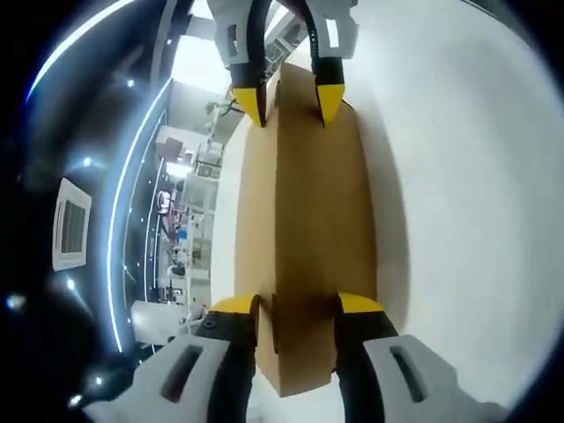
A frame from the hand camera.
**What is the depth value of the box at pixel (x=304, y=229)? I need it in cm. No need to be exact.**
11 cm

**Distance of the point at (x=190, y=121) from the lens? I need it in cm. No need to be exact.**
519 cm

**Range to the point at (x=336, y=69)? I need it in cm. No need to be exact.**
10 cm

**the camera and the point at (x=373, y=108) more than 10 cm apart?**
yes

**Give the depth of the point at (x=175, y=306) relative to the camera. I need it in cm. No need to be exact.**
421 cm

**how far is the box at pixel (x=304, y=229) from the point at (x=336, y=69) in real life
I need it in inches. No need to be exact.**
5 in

